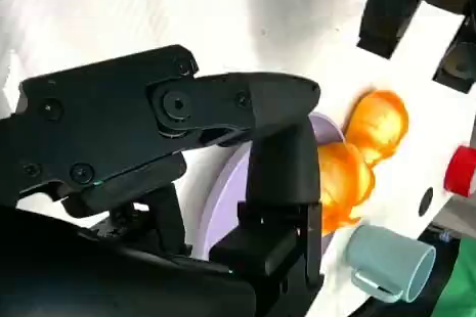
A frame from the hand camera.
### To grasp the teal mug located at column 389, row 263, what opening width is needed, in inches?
Around 4.5in, I'd say.

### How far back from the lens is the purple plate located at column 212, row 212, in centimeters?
28.0cm, roughly.

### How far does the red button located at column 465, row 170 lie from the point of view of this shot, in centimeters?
Estimated at 73.5cm.

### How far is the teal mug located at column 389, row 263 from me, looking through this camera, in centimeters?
49.1cm.

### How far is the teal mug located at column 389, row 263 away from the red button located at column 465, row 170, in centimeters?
About 35.3cm.

